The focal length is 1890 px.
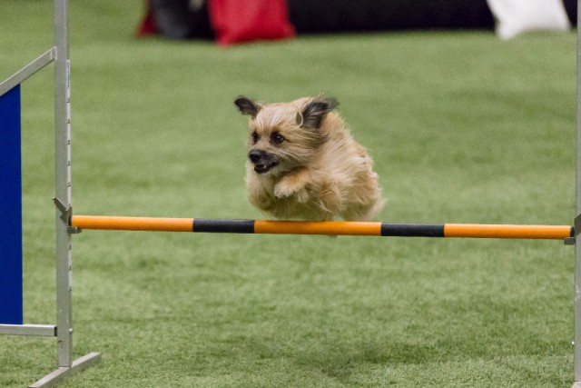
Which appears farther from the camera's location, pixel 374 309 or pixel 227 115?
pixel 227 115

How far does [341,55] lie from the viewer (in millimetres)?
23031

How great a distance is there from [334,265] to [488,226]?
464 centimetres

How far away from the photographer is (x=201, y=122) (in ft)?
62.2

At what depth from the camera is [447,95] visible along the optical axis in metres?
19.9

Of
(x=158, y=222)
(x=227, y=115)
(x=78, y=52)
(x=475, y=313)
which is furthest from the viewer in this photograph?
(x=78, y=52)

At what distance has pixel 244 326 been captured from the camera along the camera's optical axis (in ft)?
31.2

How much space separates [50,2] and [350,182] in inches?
939

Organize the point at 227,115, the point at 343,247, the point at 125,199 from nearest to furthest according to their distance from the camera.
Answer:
the point at 343,247 < the point at 125,199 < the point at 227,115

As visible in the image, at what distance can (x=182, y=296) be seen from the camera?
10.6 metres

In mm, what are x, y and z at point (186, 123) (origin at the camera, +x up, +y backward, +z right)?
(709, -18969, -1041)

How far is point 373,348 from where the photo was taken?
8.66 m

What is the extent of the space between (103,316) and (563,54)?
13161 millimetres

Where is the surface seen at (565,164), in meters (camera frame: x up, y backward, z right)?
(0.25, -15.99, 2.32)

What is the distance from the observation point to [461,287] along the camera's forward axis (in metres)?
10.6

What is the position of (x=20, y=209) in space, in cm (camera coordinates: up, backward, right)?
(-6, -790, -113)

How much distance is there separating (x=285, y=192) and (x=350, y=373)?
1071mm

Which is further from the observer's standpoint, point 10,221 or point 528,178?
point 528,178

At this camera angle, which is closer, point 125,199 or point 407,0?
point 125,199

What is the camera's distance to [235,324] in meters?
9.57

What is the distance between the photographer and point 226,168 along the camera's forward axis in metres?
16.6

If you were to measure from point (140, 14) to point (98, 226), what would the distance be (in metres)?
22.0

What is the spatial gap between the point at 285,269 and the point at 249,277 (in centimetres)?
35
